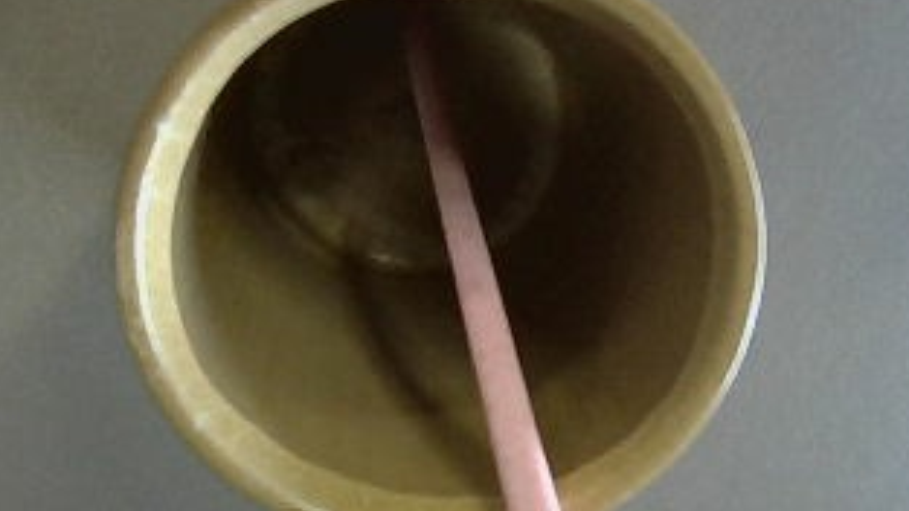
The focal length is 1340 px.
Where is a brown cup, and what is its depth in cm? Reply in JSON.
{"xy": [579, 111], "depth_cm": 27.8}
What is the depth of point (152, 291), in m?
0.167
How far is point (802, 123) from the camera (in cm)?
30.0
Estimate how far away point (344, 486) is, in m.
0.178
